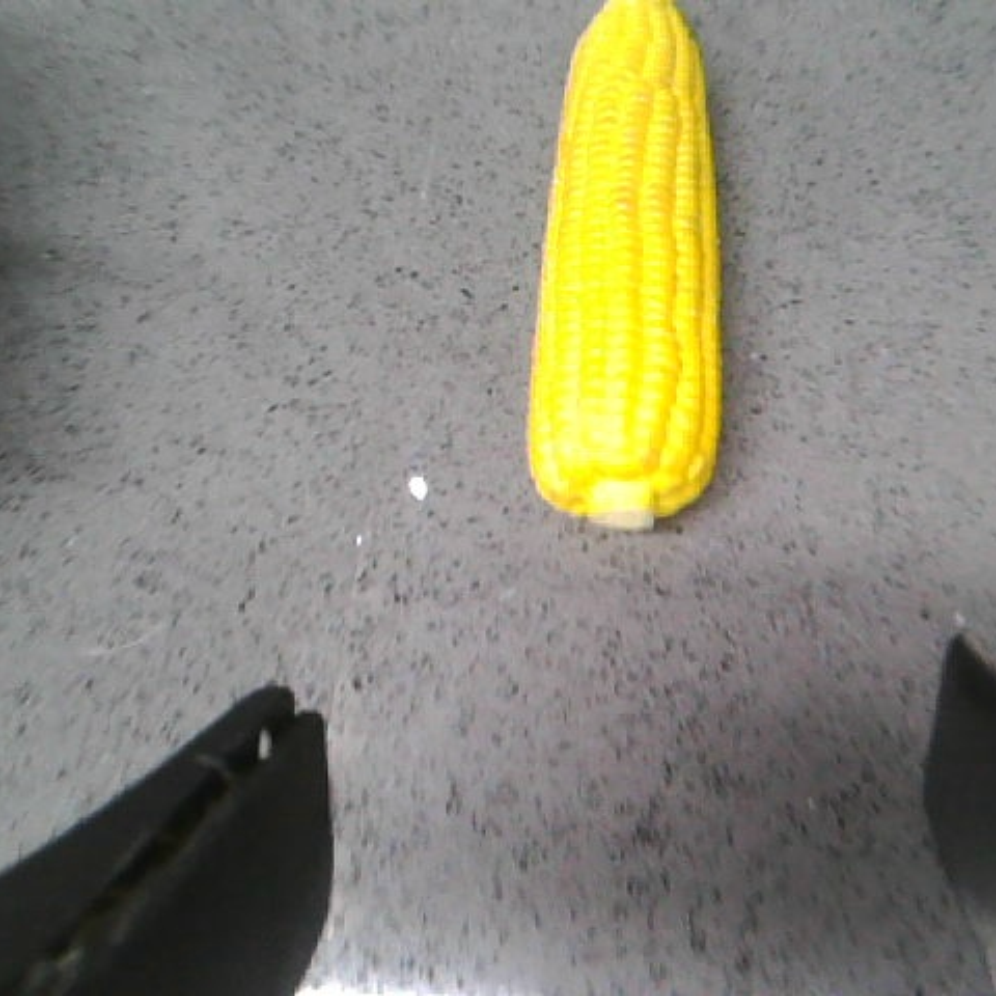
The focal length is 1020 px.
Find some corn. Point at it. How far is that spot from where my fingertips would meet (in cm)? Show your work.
Where the fingertips would meet: at (629, 754), depth ≈ 11.7 cm
Corn: at (625, 357), depth ≈ 25.2 cm
Forward = object depth - fingertip depth = 25.2 - 11.7 = 13.5 cm
Right of the fingertips ≈ 0.2 cm
Down from the fingertips ≈ -6.1 cm
Distance = sqrt(forward^2 + right^2 + down^2) = sqrt(13.5^2 + 0.2^2 + (-6.1)^2) = 14.8 cm
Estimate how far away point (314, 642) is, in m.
0.272
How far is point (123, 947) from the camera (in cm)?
7.3
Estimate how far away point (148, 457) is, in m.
0.289
